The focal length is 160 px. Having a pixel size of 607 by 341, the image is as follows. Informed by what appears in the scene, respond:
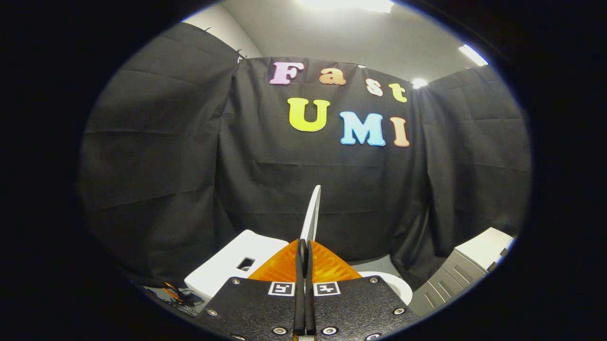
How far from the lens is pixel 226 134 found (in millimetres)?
985

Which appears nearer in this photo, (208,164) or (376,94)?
(208,164)

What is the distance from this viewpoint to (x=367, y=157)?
1.133 meters

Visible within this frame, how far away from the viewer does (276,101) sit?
1.066 metres

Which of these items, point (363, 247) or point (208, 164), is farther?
point (363, 247)

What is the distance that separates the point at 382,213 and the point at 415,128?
97.5cm

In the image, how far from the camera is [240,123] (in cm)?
100.3

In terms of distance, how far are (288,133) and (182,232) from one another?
104.0cm

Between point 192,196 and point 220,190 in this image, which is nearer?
point 192,196

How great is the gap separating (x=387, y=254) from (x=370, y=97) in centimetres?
167.0

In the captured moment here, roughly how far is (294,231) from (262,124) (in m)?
0.936

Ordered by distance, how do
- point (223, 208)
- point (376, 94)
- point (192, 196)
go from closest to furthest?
point (192, 196) < point (223, 208) < point (376, 94)

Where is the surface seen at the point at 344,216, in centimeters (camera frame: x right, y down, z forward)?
(27.3, 33.6, 110.6)

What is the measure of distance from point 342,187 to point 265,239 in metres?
0.769

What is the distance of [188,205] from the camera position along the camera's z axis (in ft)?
2.293

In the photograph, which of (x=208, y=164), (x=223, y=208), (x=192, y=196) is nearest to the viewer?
(x=192, y=196)

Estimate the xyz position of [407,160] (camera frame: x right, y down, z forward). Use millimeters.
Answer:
(861, -168, 1160)

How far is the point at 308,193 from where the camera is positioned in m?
1.092

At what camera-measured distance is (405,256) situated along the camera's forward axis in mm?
983

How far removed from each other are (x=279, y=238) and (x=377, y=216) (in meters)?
0.795

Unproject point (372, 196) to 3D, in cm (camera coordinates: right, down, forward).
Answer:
(49.2, 17.1, 112.7)

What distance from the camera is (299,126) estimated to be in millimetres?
1099

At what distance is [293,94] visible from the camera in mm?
1093
